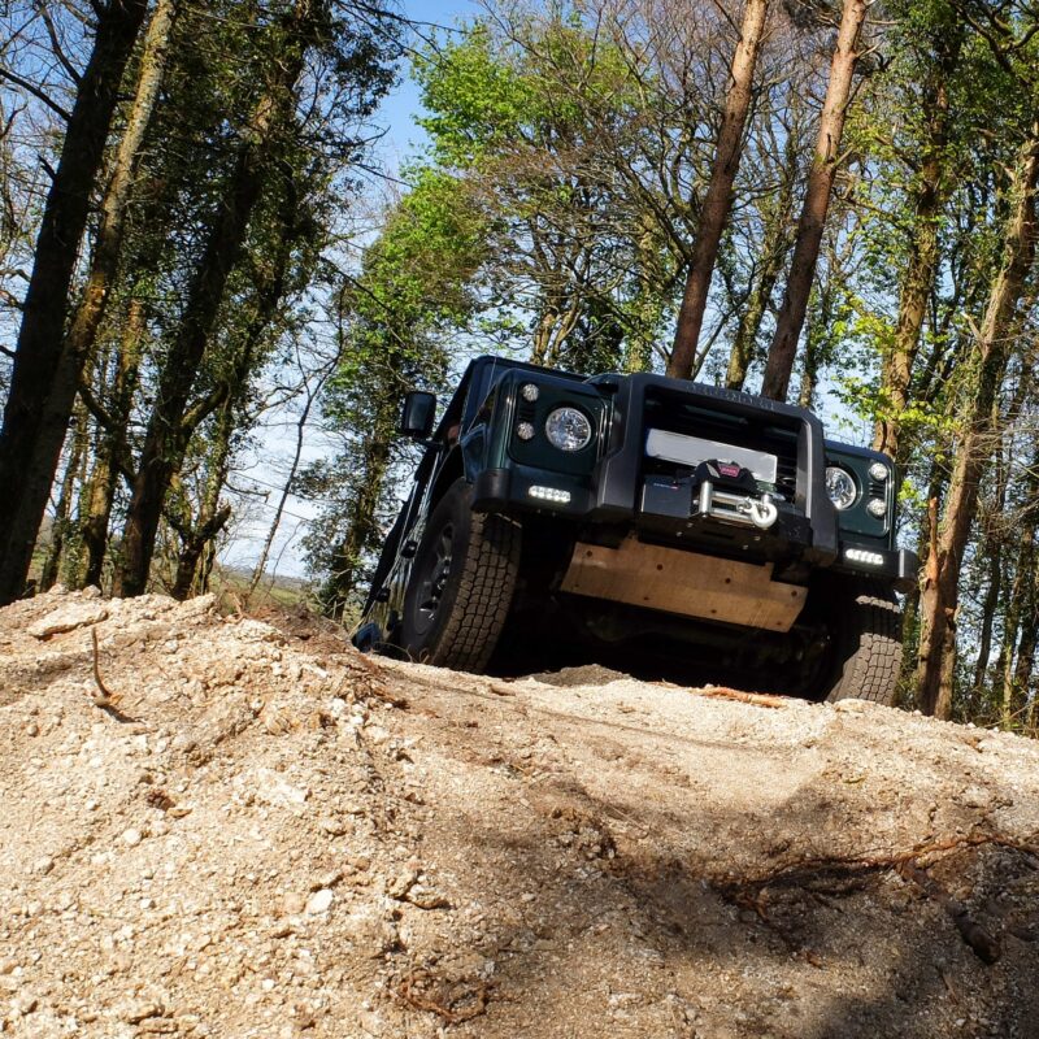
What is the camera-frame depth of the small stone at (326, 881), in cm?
273.2
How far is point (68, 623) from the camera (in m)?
4.23
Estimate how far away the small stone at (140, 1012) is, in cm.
227.9
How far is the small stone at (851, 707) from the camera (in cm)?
506.6
